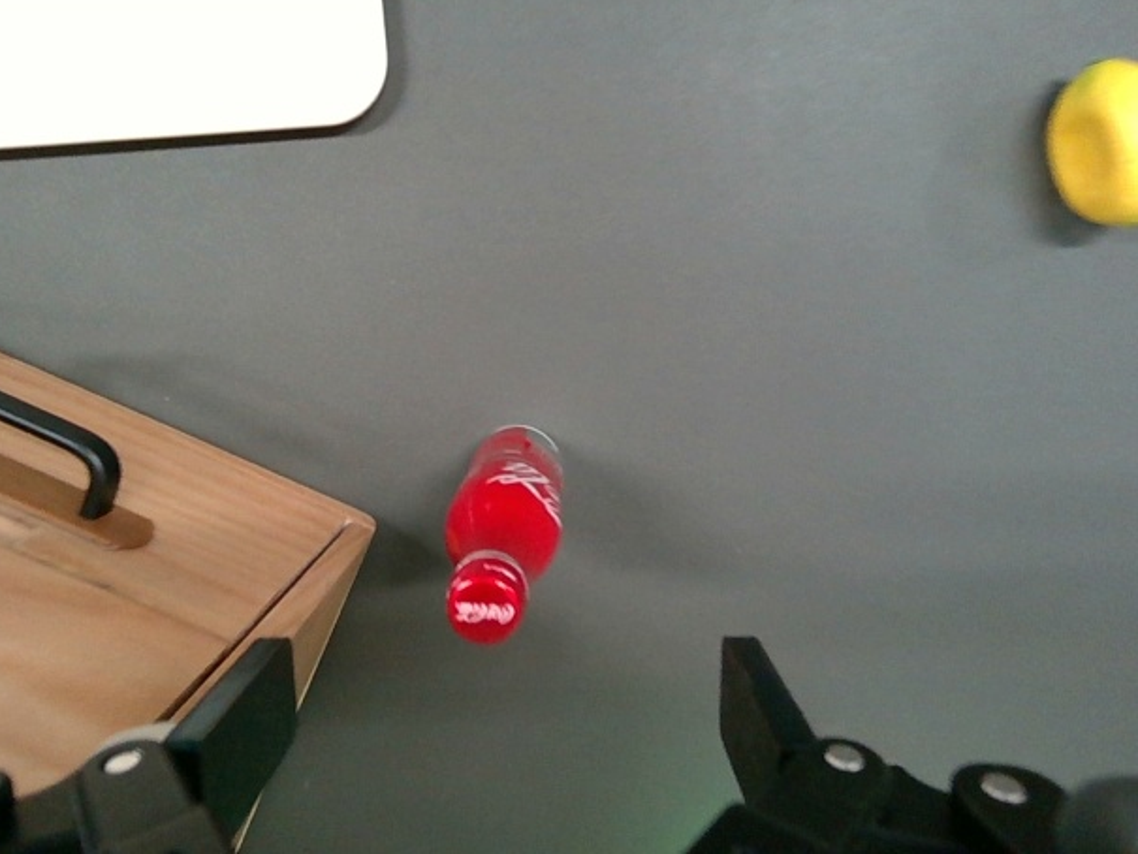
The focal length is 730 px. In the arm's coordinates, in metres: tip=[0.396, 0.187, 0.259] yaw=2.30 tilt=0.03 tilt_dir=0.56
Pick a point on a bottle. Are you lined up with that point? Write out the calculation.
Bottle: pixel (505, 514)
Spot straight below the gripper: (532, 420)
Gap right in the image ≈ -0.008 m
Gap up in the image ≈ -0.018 m
Image right, in the arm's axes = (cos(yaw), sin(yaw)) = (cos(2.30), sin(2.30)) = (-0.666, 0.746)
Image up, in the arm's axes = (-sin(yaw), cos(yaw)) = (-0.746, -0.666)
Move = gap right * image right + gap up * image up = -0.008 * (-0.666, 0.746) + (-0.018) * (-0.746, -0.666) = (0.019, 0.006) m
New position = tip + move = (0.396, 0.187) + (0.019, 0.006) = (0.415, 0.193) m
Length of the move = sqrt(0.019^2 + 0.006^2) = 0.01992 m
Lined up (within 0.02 m)? 0.01992 < 0.02, so yes
